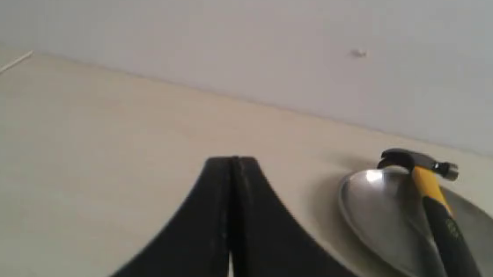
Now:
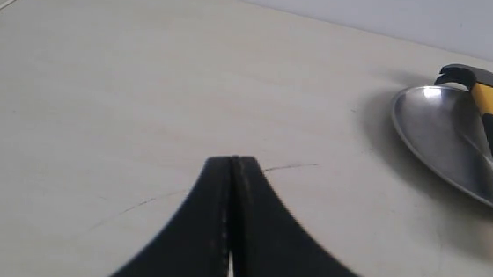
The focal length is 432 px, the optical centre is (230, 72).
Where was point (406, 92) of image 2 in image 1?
[351, 177]
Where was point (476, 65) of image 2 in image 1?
[414, 149]
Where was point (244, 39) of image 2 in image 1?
[196, 126]
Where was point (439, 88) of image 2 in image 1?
[381, 172]
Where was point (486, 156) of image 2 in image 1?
[428, 239]
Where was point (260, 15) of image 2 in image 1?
[212, 102]
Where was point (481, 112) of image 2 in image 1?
[421, 194]
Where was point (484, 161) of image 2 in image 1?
[427, 244]
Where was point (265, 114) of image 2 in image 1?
hidden
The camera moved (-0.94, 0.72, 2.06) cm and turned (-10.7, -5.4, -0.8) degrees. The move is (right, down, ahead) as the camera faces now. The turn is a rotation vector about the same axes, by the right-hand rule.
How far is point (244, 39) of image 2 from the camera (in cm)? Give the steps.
Same point in image 1: (196, 126)
Lens distortion: small
Without the rotation = (196, 126) rotated by (10.7, 5.4, 0.8) degrees = (237, 45)
Shift in x = 237 - 244 = -7 px, too small to triangulate
Estimated depth ≈ 58.4 cm
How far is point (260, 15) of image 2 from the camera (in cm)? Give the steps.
Same point in image 1: (212, 102)
Lens distortion: small
Without the rotation = (212, 102) rotated by (10.7, 5.4, 0.8) degrees = (253, 21)
Shift in x = 253 - 260 = -7 px, too small to triangulate
Estimated depth ≈ 65.9 cm
